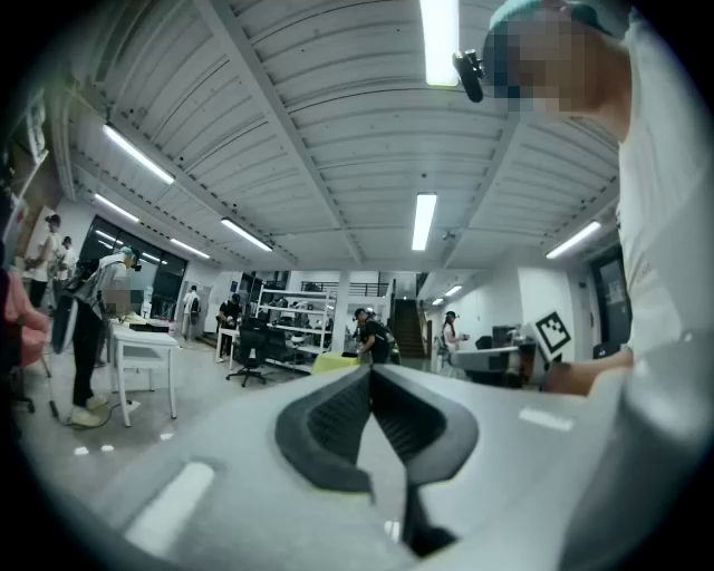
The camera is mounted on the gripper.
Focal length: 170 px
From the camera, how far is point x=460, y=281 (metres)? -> 4.28 m.
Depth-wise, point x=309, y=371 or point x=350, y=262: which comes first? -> Point x=309, y=371.
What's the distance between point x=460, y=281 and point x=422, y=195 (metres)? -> 3.53 m.
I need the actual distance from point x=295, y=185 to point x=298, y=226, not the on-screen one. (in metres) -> 1.07 m.
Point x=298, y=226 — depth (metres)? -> 3.05 m.
